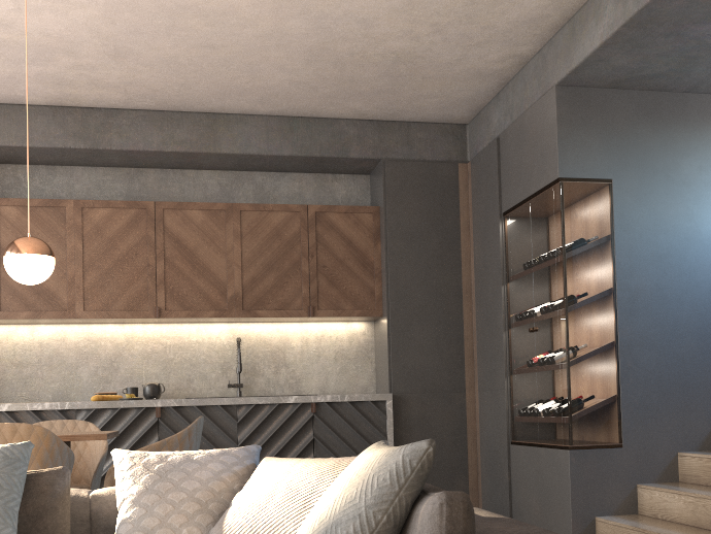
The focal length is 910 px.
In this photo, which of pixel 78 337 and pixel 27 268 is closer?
pixel 27 268

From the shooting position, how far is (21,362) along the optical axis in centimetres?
687

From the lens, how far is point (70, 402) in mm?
6320

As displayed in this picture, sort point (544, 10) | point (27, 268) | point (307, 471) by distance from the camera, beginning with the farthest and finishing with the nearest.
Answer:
point (544, 10) > point (27, 268) > point (307, 471)

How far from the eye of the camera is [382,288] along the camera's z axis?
7.08 m

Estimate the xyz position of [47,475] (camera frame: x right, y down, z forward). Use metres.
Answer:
(-1.00, 0.68, 2.97)

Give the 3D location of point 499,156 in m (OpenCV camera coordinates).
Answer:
(1.02, -0.78, 6.53)

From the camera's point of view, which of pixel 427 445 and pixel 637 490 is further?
pixel 637 490

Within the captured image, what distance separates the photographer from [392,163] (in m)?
7.11

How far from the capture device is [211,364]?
7118 mm

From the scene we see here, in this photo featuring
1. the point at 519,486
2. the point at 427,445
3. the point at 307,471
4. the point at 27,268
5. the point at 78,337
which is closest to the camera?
the point at 427,445

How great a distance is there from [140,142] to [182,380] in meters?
1.80

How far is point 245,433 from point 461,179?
2563 mm

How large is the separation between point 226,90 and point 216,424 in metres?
2.33

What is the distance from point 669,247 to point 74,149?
4.17 m

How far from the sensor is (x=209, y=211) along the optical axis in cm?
696

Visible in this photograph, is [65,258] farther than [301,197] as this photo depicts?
No

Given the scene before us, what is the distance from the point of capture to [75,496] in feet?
10.2

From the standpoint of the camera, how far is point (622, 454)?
17.4 ft

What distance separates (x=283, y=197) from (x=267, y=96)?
104 cm

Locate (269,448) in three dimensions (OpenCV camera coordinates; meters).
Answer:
(-0.63, 1.32, 6.54)

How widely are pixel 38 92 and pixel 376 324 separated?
2.95 meters

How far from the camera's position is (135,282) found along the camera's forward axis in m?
6.78
